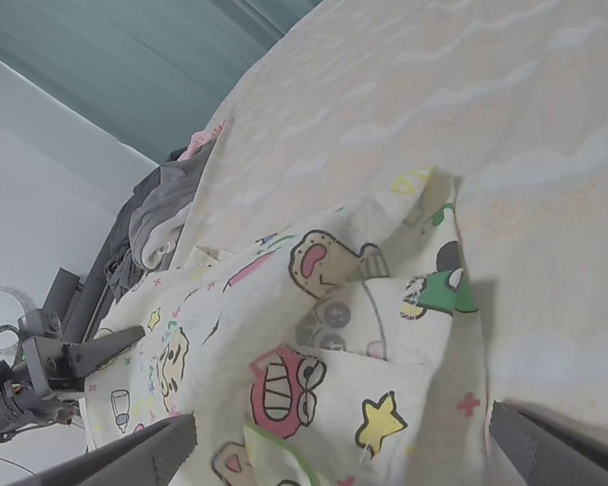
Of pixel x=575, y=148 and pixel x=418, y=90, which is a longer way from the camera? pixel x=418, y=90
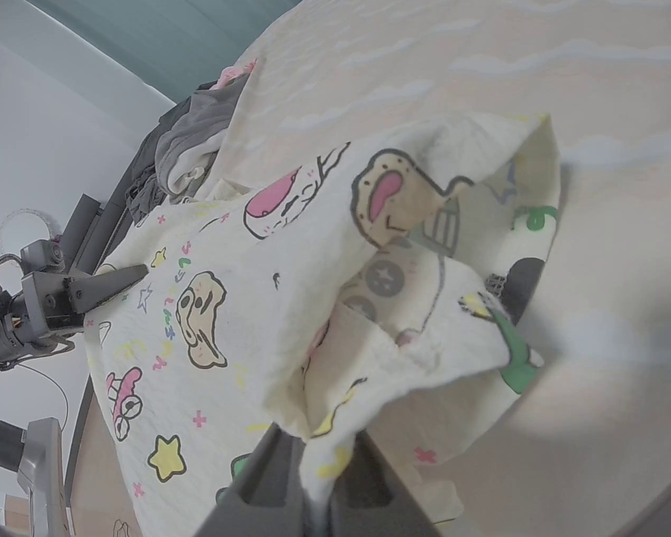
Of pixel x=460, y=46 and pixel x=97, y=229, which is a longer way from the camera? pixel x=97, y=229
